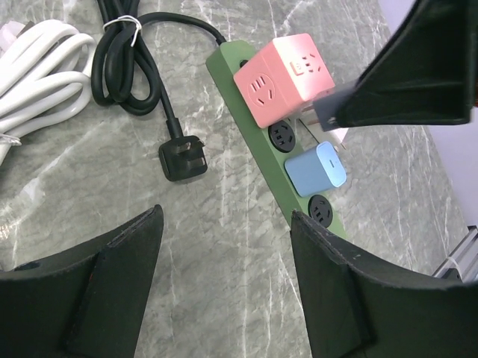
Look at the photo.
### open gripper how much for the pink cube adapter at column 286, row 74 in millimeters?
Close to 80 mm.

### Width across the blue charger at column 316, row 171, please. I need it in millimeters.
I'd say 49 mm.

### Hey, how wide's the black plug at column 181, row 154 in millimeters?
Just about 37 mm.

